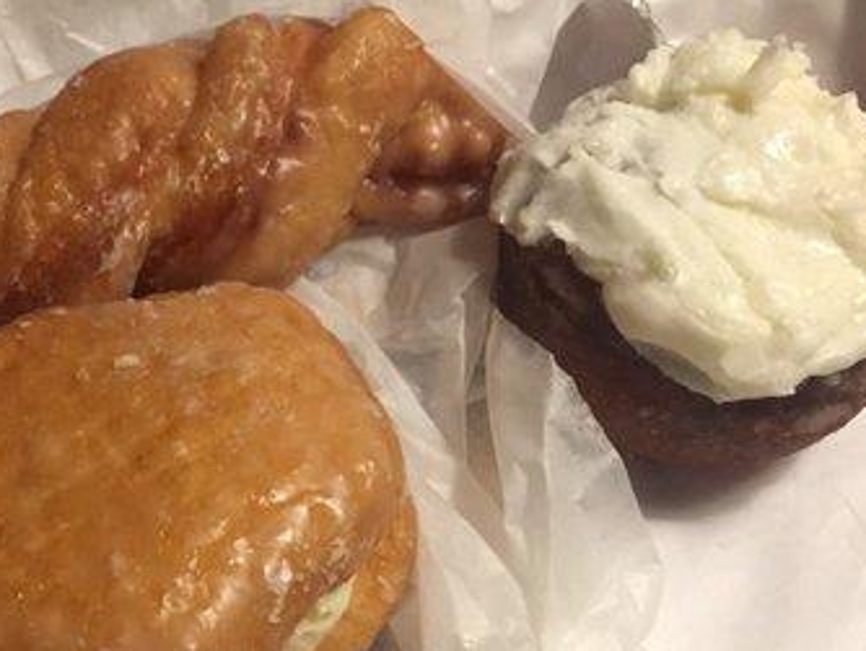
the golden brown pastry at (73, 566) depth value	38.4 centimeters
